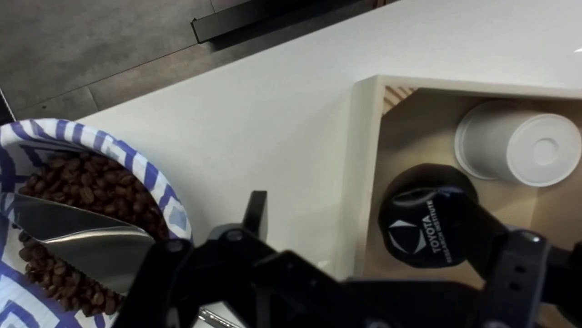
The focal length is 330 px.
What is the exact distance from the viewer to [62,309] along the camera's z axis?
0.732 feet

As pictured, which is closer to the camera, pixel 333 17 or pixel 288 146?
pixel 288 146

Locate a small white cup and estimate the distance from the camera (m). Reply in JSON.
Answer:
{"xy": [522, 145], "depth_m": 0.166}

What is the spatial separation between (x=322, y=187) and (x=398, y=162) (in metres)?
0.052

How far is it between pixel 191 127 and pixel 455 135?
169mm

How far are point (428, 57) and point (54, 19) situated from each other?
126.4 cm

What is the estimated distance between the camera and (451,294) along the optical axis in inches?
3.54

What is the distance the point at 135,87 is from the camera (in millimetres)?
1086

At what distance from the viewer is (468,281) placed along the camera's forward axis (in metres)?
0.232

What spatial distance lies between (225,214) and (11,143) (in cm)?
12.6

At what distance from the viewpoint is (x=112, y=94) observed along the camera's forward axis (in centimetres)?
109.2

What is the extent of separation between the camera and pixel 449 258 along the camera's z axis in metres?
0.176

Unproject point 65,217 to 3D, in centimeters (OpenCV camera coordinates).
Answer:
(-13.9, 3.2, 20.4)

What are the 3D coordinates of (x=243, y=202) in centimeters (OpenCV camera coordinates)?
(-3.4, 2.5, 22.6)

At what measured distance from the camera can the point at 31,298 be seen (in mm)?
219

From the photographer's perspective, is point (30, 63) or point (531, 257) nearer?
point (531, 257)

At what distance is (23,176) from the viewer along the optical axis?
8.37 inches

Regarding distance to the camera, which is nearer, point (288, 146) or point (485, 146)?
point (485, 146)
